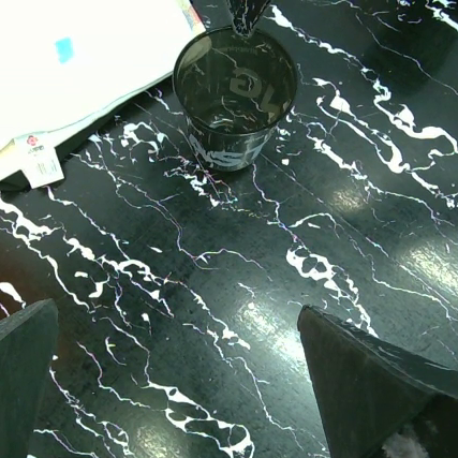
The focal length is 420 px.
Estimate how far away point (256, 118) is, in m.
0.390
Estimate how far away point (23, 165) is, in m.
0.368
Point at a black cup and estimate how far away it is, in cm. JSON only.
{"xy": [235, 80], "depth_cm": 35.6}
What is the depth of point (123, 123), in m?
0.396
